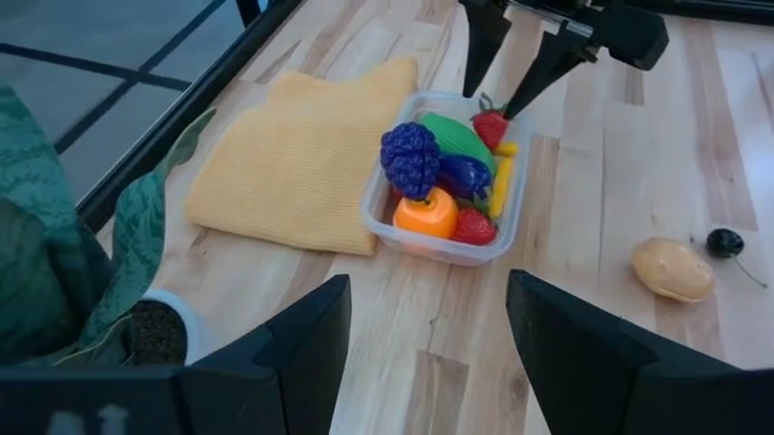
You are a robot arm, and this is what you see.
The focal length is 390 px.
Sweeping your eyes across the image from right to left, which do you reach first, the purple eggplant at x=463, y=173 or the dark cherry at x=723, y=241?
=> the dark cherry
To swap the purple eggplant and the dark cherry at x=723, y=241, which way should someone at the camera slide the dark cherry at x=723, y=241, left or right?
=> left
